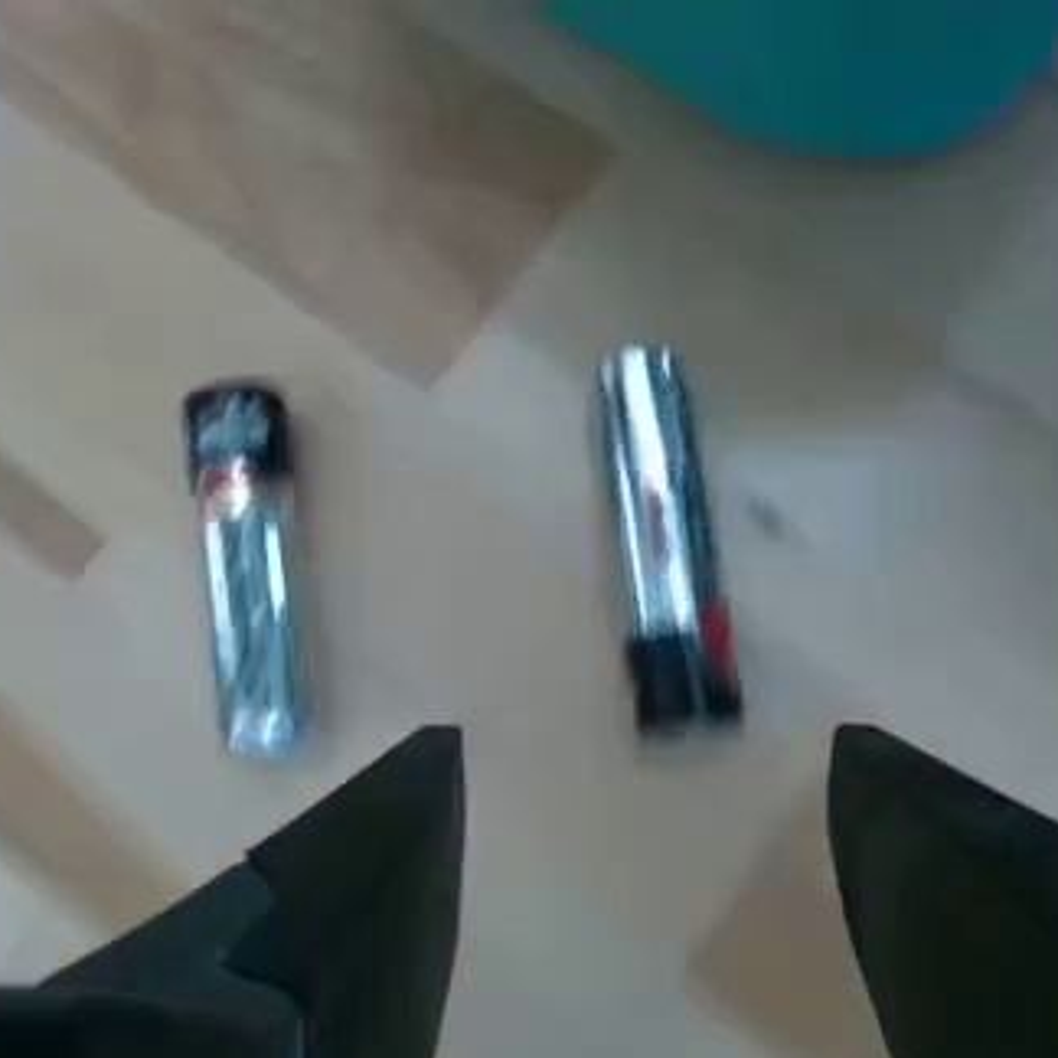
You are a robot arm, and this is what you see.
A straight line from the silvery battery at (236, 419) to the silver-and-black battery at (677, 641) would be 0.067 m long.
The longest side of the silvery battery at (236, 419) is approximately 0.052 m.
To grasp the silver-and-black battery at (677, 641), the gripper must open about 0.012 m.
